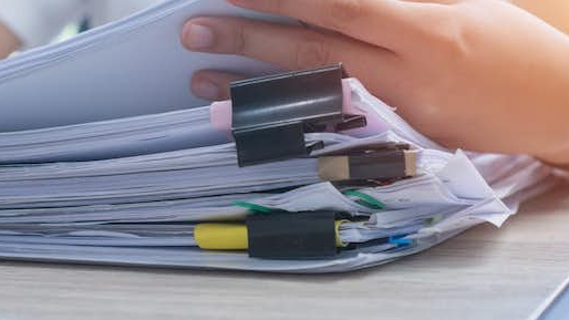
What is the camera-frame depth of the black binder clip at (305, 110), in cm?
33.1
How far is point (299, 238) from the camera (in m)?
0.338
